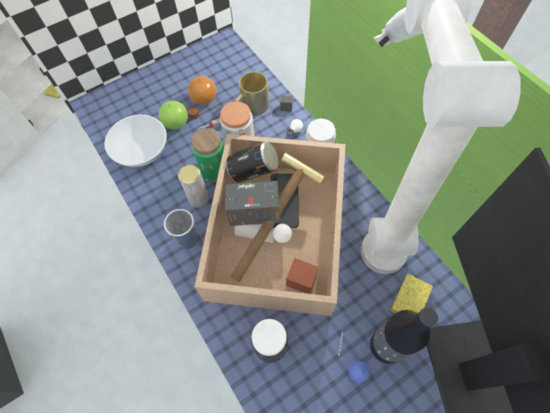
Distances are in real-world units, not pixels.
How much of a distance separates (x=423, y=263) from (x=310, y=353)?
0.351 meters

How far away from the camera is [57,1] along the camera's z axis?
1035 mm

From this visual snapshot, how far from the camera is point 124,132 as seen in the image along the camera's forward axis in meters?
1.183

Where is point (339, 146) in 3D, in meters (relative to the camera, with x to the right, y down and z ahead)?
(0.162, -0.148, 1.031)

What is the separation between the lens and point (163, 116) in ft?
3.801

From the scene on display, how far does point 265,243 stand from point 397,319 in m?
0.396

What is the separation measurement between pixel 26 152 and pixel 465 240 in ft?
7.463

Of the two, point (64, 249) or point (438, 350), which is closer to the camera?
point (438, 350)

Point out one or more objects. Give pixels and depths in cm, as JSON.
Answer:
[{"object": "can", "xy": [193, 186], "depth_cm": 99.5}, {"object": "bowl", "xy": [135, 140], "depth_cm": 119.4}, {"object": "ball", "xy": [358, 371], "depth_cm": 86.8}, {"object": "bulb", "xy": [295, 127], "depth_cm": 117.4}]

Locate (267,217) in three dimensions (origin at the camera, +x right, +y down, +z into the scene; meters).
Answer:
(-0.017, 0.024, 0.950)

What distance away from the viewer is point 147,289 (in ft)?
6.260

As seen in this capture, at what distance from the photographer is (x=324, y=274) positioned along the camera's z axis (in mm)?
1004

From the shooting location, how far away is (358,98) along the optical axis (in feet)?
5.326

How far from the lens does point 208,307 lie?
0.977 m

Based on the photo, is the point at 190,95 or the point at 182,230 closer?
the point at 182,230

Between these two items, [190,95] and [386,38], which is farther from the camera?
[190,95]

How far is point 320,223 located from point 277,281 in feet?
0.619

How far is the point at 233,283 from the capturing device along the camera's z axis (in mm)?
999
